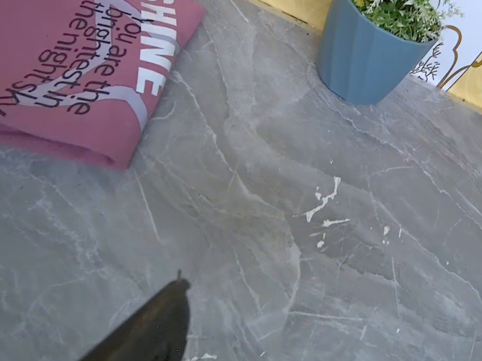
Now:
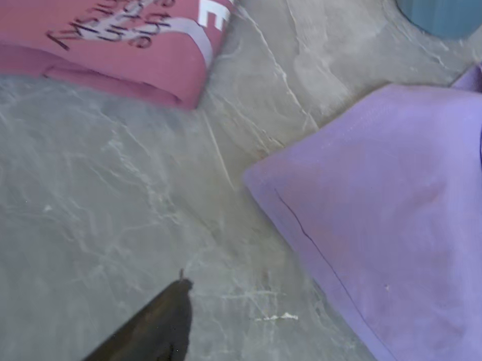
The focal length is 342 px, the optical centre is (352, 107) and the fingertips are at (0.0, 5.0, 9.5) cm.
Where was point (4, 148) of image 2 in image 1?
out of view
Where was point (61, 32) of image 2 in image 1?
out of view
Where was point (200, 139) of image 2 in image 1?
[130, 197]
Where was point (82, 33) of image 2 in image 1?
[19, 99]
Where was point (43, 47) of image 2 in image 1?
out of view
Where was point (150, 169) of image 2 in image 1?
[78, 227]
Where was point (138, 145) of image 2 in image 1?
[68, 204]
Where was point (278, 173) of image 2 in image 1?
[205, 227]
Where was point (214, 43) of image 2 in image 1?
[150, 107]
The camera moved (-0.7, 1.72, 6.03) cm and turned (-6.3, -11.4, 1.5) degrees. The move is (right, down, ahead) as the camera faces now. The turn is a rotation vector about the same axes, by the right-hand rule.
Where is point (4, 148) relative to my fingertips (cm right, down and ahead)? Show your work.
Match in image 1: out of view, so can't triangulate
Depth ≈ 21.5 cm
Right of the camera ≈ -22.0 cm
Down from the camera ≈ 2.4 cm
From the fingertips = (right, down, depth) - fingertips = (-22.0, 2.4, 21.5) - (0.0, 5.0, 9.5) = (-22.0, -2.6, 12.0) cm
Would the fingertips close on that exact spot? no
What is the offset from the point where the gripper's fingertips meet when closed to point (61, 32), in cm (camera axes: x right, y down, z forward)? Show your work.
Match in image 1: out of view, so can't triangulate
Depth ≈ 22.8 cm
Right of the camera ≈ -19.5 cm
Down from the camera ≈ -4.7 cm
From the fingertips = (right, down, depth) - fingertips = (-19.5, -4.7, 22.8) - (0.0, 5.0, 9.5) = (-19.5, -9.7, 13.3) cm
Would the fingertips close on that exact spot? no
